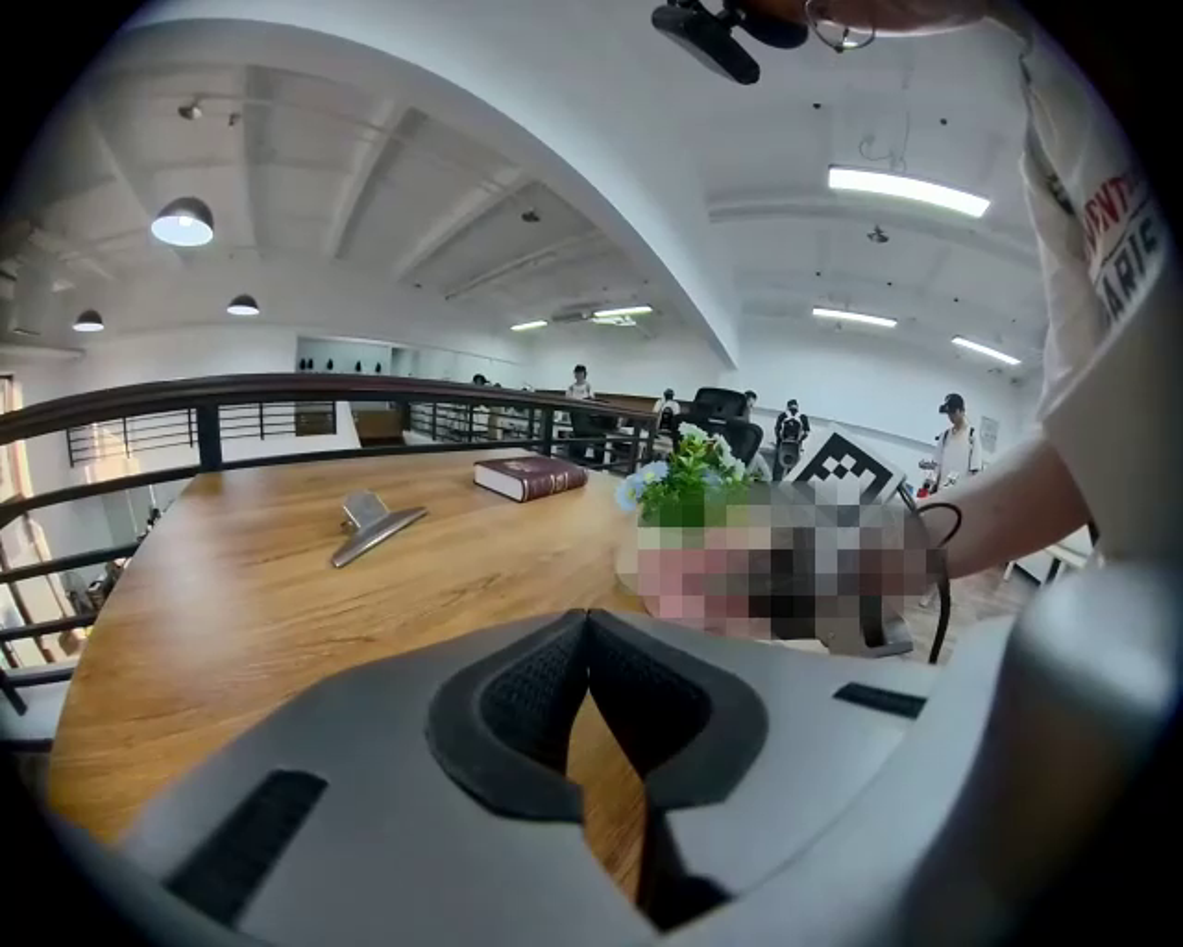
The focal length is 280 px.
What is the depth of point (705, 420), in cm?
146.2
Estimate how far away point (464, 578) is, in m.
0.271
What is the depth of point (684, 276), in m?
2.192
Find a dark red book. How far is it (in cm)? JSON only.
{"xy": [529, 478], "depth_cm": 52.1}
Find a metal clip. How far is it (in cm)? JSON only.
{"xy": [370, 524], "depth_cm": 30.2}
